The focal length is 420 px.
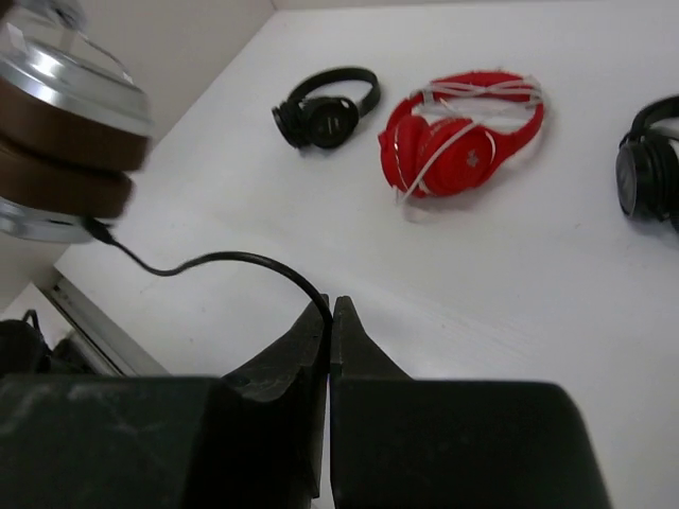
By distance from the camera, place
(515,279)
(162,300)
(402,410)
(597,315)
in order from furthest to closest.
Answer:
(162,300)
(515,279)
(597,315)
(402,410)

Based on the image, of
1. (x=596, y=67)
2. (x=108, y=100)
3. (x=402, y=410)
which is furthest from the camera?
(x=596, y=67)

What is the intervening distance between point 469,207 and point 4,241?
72.0 cm

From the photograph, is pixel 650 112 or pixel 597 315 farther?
pixel 650 112

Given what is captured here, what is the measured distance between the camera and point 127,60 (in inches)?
28.52

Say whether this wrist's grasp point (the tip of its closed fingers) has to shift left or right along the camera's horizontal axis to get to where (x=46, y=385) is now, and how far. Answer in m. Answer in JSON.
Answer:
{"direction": "left", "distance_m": 0.018}

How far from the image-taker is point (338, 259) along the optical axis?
1.599ft

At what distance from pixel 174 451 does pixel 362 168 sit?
537 mm

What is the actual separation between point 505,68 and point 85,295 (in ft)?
2.31

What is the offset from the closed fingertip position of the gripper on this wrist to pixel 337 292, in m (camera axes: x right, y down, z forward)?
(-0.006, 0.026, 0.315)

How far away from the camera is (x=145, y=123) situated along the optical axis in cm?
23.4

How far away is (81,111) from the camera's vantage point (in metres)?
0.21

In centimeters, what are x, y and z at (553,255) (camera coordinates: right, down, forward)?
(19.3, 0.3, 39.1)

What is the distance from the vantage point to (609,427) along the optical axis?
0.31 m

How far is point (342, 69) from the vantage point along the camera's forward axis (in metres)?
0.66

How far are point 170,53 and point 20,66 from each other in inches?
26.24

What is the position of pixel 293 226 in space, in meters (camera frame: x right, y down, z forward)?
(-0.072, -0.033, 0.544)

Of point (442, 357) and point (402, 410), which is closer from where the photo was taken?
point (402, 410)

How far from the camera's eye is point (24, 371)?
44.3 cm

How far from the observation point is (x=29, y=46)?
20.2cm

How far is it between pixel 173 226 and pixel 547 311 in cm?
53.9

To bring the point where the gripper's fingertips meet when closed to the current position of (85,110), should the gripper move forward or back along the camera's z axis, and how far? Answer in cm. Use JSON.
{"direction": "forward", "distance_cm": 5.7}

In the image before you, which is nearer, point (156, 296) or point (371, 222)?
point (371, 222)

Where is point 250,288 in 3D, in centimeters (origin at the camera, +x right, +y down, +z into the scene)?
(-12.2, 4.6, 51.8)

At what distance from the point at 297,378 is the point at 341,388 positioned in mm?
45

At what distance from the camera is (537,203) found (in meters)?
0.43

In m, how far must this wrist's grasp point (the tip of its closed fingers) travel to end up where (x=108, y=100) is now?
0.17
